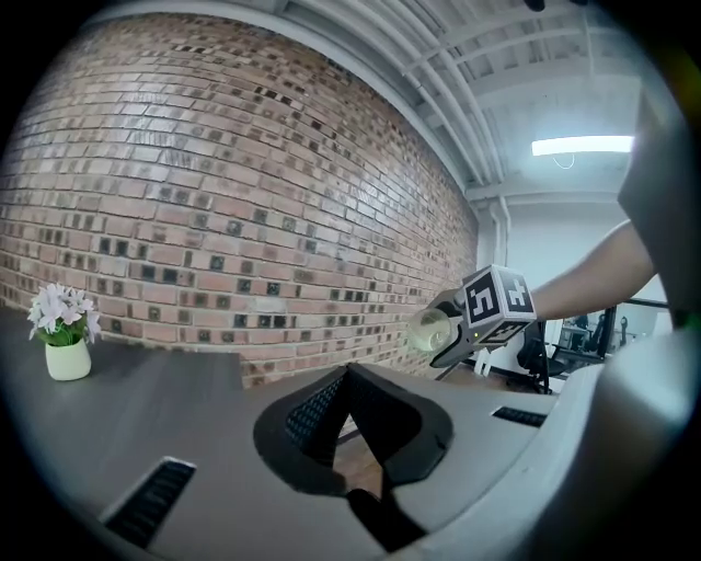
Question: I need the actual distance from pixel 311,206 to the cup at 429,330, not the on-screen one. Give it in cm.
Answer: About 58.9 centimeters

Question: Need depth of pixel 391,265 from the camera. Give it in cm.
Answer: About 93.5 centimeters

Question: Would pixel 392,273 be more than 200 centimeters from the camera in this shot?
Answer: No

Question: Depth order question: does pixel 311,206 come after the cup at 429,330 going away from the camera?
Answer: Yes

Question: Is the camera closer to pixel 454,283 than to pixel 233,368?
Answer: No

